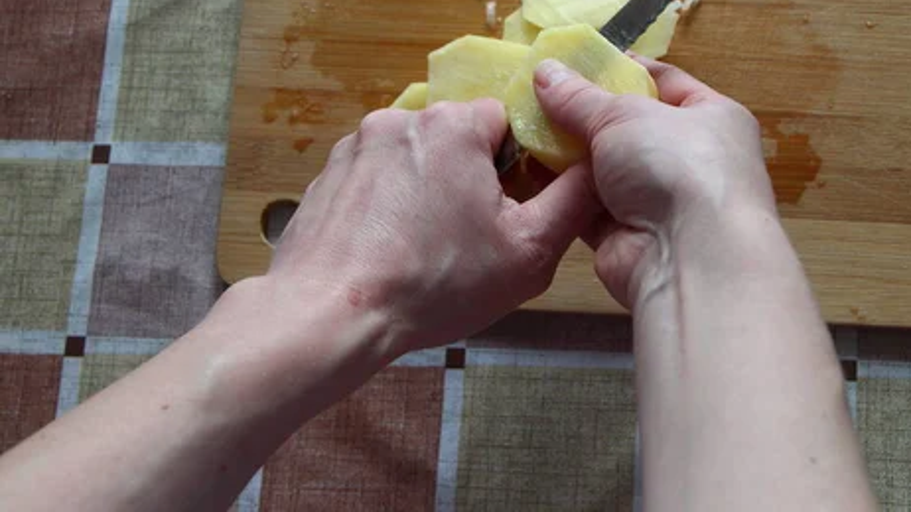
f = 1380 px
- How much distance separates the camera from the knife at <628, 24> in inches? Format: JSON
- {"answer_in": 21.8}
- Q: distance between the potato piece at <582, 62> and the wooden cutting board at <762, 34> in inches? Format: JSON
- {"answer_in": 3.7}
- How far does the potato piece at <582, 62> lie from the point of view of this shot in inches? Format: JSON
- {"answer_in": 20.6}
